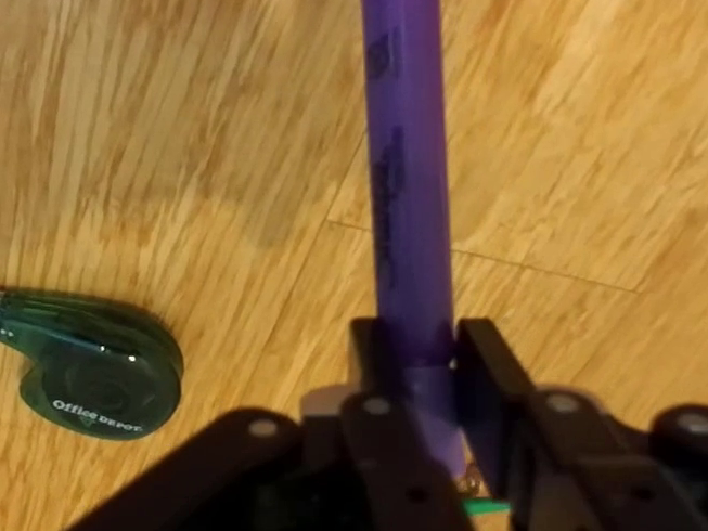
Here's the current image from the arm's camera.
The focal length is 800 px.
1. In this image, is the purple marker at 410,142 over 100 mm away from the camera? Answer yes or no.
Yes.
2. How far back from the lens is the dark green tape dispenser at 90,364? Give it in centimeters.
Looks like 25.3 cm.
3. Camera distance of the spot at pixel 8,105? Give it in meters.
Maybe 0.220 m.
